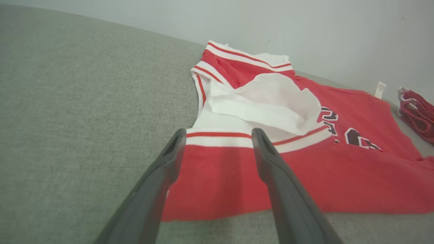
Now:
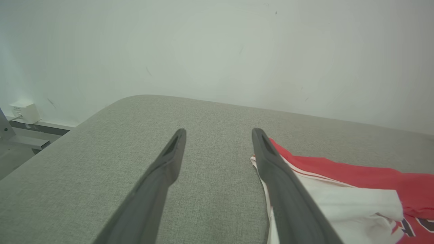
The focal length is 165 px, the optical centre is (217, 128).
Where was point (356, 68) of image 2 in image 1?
[328, 8]
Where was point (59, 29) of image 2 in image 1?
out of view
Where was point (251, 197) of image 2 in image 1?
[172, 223]
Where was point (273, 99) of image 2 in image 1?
[228, 37]
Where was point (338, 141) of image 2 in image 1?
hidden
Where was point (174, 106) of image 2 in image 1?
[51, 29]
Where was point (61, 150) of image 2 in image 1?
out of view
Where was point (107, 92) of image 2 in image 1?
out of view
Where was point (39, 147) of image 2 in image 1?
out of view
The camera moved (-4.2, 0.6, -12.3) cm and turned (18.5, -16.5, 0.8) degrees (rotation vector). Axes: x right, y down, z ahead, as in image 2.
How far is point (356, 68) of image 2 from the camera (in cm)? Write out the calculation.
In image 1: (328, 8)
Lens distortion: too large to triangulate
Depth by eye ≈ 53.8 cm
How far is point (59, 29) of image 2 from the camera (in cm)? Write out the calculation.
In image 1: out of view, so can't triangulate
Depth by eye ≈ 54.0 cm
